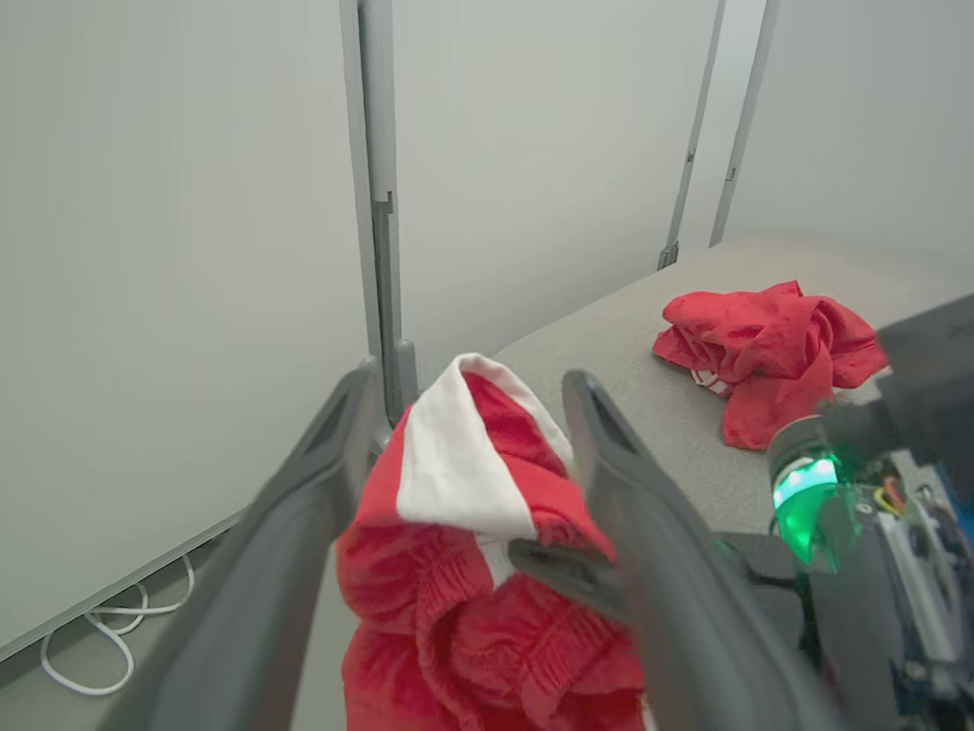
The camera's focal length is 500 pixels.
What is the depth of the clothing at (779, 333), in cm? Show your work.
Real size ≈ 14.7 cm
Endpoints: (701, 385), (832, 299)
Apparent size = sqrt((832 - 701)^2 + (385 - 299)^2) = 157 px
Depth = focal length * real size / apparent size = 500 * 14.7 / 157 = 46.8 cm
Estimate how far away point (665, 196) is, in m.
1.465
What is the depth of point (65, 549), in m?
0.572
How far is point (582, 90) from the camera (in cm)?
100.7
